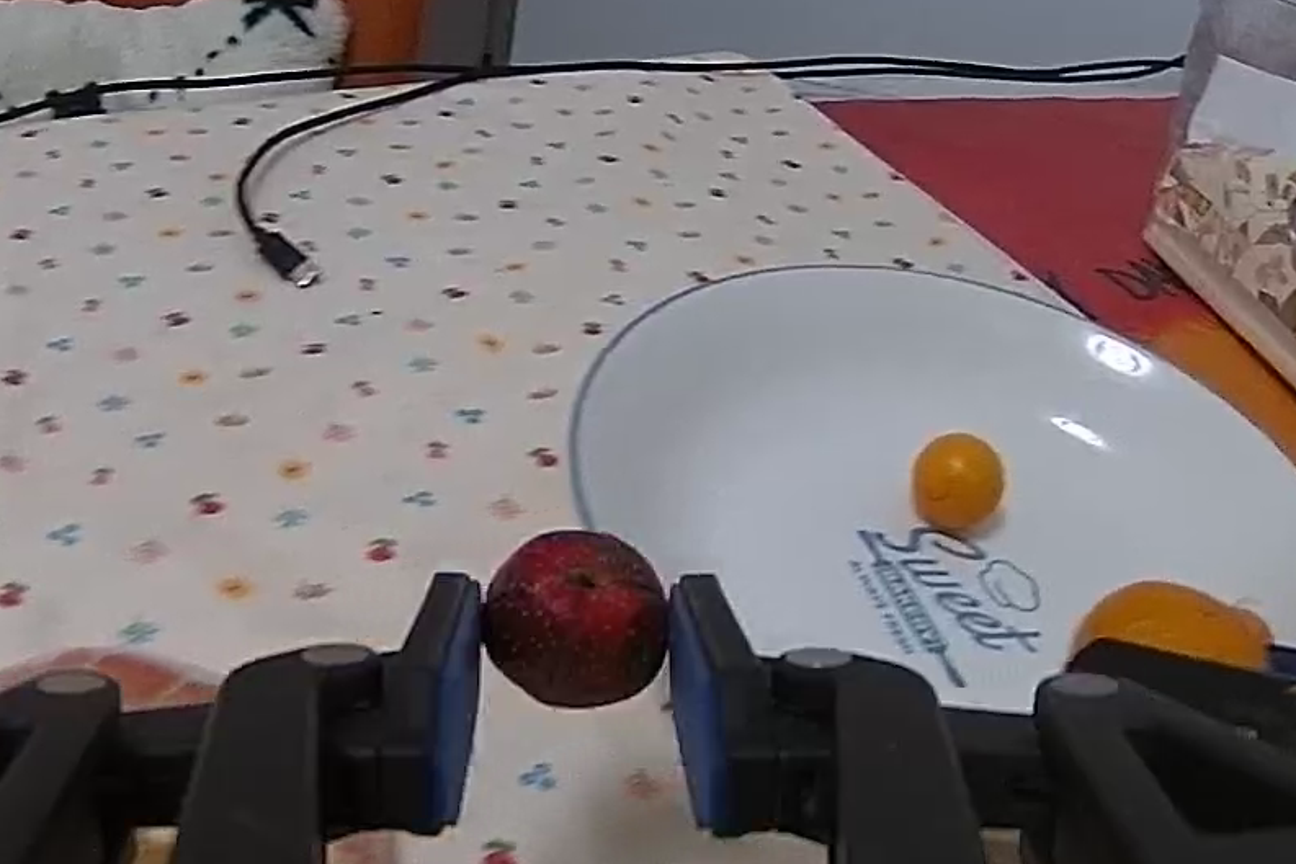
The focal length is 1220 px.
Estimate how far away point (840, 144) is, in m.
0.54
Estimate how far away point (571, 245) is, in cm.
42.3
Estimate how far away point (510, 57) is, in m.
1.93
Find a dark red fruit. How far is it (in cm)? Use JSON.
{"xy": [577, 619], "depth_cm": 14.8}
